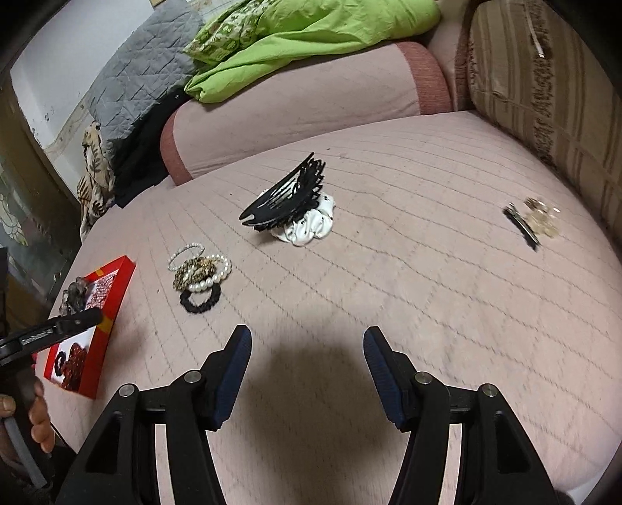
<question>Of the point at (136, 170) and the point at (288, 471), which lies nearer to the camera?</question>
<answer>the point at (288, 471)</answer>
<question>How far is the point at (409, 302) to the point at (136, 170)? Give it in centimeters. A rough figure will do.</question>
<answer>85 cm</answer>
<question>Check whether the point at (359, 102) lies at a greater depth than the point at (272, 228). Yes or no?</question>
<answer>yes</answer>
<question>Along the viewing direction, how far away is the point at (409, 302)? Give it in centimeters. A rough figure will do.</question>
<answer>18 cm</answer>
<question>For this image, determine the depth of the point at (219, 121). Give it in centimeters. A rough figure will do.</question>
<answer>48 cm</answer>
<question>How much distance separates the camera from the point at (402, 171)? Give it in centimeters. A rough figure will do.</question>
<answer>29 cm</answer>
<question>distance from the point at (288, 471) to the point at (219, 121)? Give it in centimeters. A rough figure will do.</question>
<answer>65 cm</answer>
